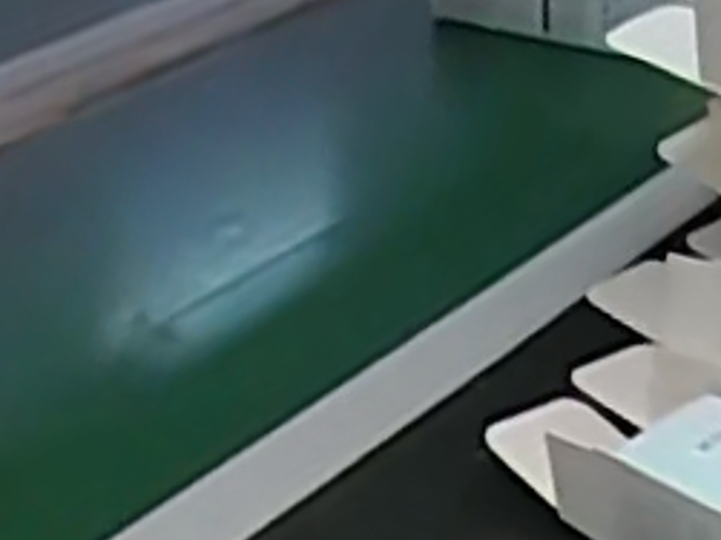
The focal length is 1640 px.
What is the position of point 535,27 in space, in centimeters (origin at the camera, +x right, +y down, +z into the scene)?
(10.2, -14.1, 94.7)

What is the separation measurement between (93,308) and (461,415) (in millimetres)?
556

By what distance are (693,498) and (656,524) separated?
0.023m

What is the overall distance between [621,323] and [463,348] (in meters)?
0.069

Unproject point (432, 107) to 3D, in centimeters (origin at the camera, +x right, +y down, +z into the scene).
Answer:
(4.4, -10.0, 100.3)

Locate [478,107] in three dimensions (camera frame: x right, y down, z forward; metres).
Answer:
(0.072, -0.099, 0.992)

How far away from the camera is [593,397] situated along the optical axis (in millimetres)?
601

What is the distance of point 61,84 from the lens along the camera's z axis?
928mm

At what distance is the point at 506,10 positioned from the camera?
949mm

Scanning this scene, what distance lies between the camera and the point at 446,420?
61.5 centimetres

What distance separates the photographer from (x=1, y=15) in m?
1.433

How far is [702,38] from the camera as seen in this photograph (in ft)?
1.847

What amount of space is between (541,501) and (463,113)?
469 millimetres

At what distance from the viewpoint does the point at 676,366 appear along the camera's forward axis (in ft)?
1.797

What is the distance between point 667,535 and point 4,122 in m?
0.537

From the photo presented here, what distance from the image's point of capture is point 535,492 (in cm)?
56.3

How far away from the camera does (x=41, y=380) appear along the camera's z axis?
114.6 centimetres
